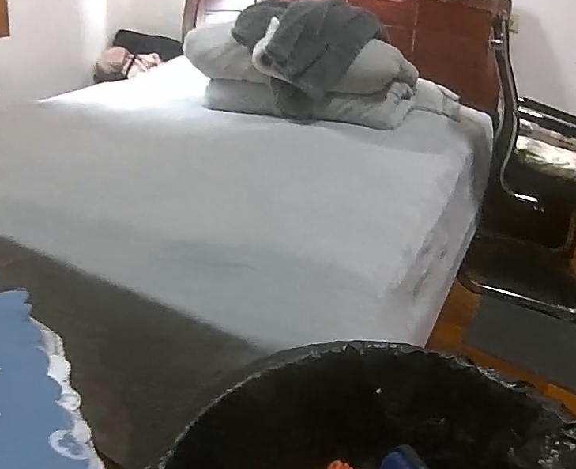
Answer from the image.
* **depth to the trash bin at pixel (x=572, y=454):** 29.1 centimeters.
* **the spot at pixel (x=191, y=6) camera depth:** 261.2 centimeters.
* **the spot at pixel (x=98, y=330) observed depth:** 66.3 centimeters.
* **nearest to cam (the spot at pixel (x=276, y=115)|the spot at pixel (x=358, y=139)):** The spot at pixel (x=358, y=139).
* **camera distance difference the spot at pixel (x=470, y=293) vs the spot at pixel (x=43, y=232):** 81.3 centimeters.
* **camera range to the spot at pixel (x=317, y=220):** 76.6 centimeters.
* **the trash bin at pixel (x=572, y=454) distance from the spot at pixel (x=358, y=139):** 110.0 centimeters.
